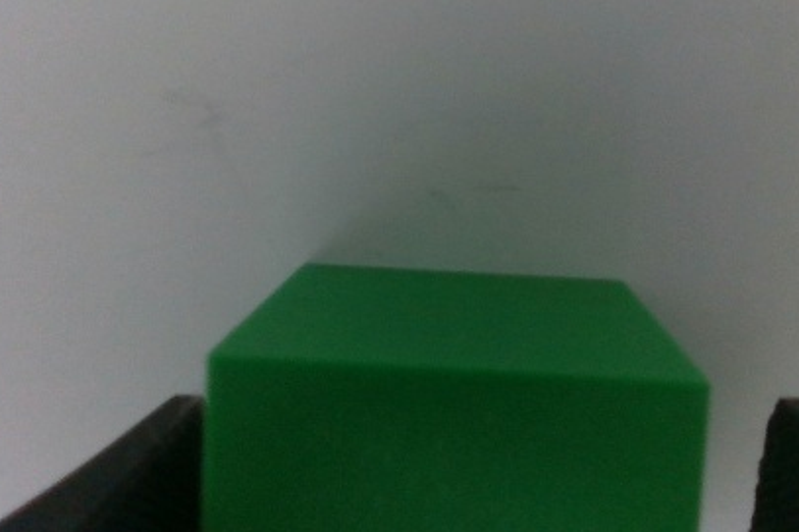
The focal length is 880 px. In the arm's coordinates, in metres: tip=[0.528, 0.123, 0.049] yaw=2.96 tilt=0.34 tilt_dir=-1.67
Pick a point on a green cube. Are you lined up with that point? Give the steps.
Green cube: at (460, 423)
Where the gripper would land: (483, 469)
Gap right in the image ~ -0.002 m
Gap up in the image ~ 0.013 m
Image right, in the arm's axes = (cos(yaw), sin(yaw)) = (cos(2.96), sin(2.96)) = (-0.984, 0.181)
Image up, in the arm's axes = (-sin(yaw), cos(yaw)) = (-0.181, -0.984)
Move = gap right * image right + gap up * image up = -0.002 * (-0.984, 0.181) + 0.013 * (-0.181, -0.984) = (0.000, -0.013) m
New position = tip + move = (0.528, 0.123) + (0.000, -0.013) = (0.528, 0.110) m
Distance to move = sqrt(0.000**2 + (-0.013)**2) = 0.013 m
Lined up (within 0.02 m)? 0.013 < 0.02, so yes
